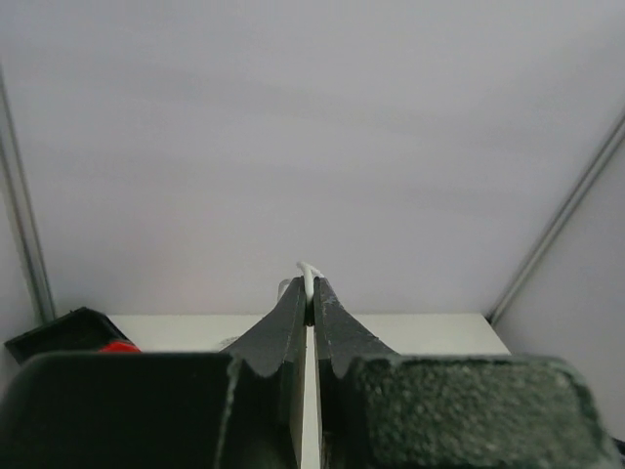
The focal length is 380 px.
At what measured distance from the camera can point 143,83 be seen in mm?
611

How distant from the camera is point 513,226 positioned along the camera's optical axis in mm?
992

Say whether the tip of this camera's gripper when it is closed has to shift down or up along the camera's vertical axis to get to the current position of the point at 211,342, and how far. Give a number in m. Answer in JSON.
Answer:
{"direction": "down", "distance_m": 0.216}

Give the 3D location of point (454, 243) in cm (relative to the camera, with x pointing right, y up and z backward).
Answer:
(35.8, -0.8, -98.2)

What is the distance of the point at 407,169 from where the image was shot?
819 millimetres

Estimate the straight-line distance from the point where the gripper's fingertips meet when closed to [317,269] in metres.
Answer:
0.784

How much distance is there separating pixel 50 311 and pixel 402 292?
845 mm

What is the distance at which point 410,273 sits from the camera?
1011 millimetres

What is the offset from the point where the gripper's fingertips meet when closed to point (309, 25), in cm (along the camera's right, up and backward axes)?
(-0.8, 36.2, -46.2)

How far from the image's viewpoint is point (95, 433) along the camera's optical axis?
2.9 cm

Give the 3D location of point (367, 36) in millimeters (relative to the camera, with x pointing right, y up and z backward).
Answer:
(88, 343, -640)

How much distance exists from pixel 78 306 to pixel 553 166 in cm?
114.2

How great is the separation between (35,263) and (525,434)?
914 millimetres

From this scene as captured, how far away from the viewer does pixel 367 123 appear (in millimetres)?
737

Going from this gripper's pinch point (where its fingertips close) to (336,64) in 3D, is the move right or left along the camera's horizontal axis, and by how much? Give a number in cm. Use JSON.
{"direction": "right", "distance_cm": 3.8}

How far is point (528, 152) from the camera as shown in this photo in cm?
86.1

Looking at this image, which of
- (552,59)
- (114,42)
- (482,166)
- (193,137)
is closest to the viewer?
(114,42)

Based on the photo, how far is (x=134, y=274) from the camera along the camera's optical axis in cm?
82.9

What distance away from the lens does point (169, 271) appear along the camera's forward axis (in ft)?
2.767

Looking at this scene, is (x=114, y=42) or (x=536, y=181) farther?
(x=536, y=181)

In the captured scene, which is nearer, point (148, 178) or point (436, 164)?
point (148, 178)

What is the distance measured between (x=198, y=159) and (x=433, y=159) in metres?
0.481

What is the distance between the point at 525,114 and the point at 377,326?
2.016ft

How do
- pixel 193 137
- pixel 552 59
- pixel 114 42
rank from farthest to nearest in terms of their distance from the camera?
pixel 552 59 > pixel 193 137 > pixel 114 42

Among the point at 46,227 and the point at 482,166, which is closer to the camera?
the point at 46,227

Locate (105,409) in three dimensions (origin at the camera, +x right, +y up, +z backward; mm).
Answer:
(-17, -14, -30)

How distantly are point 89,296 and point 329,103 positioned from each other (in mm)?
660
